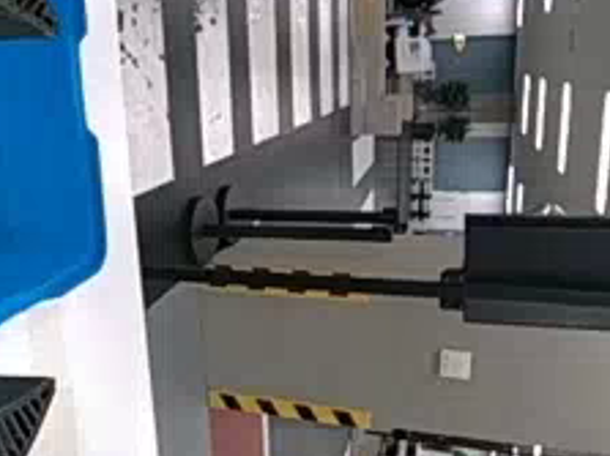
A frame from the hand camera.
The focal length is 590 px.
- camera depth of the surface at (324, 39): 5.24 metres
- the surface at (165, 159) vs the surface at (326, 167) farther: The surface at (326, 167)
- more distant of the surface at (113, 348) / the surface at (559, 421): The surface at (559, 421)
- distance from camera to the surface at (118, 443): 0.70 metres
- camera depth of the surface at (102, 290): 0.65 metres
